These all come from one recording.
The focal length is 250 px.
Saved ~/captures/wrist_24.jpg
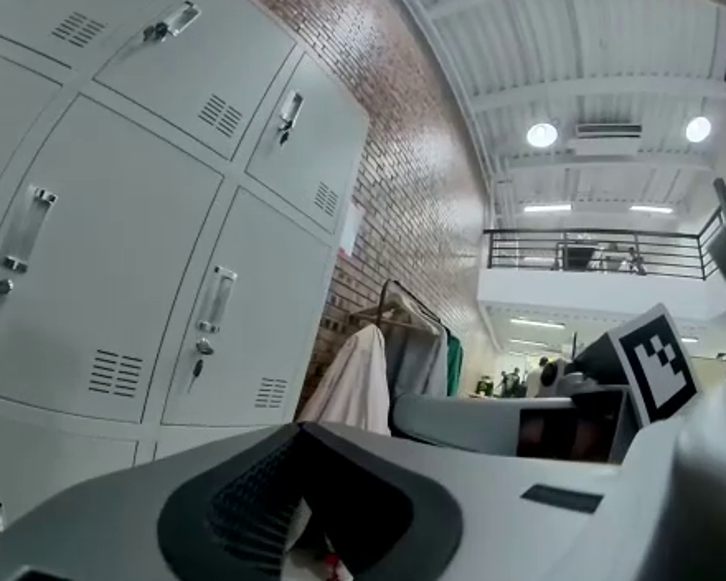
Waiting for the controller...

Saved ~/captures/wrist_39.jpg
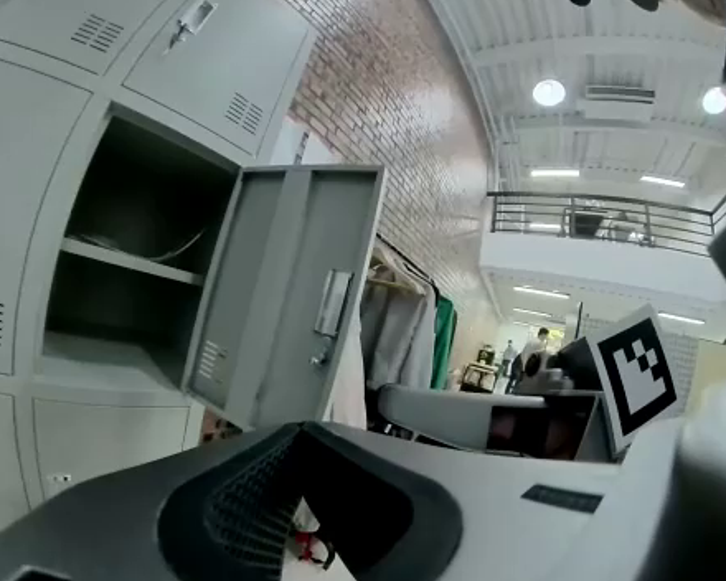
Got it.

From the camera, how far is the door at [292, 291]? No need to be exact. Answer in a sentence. The door at [292, 291] has a depth from the camera of 0.34 m.
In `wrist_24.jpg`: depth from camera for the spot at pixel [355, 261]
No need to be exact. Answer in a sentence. The image puts the spot at pixel [355, 261] at a depth of 1.37 m.
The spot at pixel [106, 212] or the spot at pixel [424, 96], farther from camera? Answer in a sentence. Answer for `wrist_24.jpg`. Of the spot at pixel [106, 212] and the spot at pixel [424, 96], the more remote from the camera is the spot at pixel [424, 96].
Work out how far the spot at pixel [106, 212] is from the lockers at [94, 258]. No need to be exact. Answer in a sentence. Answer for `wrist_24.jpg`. The actual distance between the spot at pixel [106, 212] and the lockers at [94, 258] is close to 0.06 m.
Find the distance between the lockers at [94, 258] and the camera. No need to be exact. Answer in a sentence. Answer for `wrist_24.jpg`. The lockers at [94, 258] sit 0.20 m from the camera.
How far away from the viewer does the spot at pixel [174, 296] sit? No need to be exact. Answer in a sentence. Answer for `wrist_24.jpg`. The spot at pixel [174, 296] appears at a camera distance of 0.29 m.
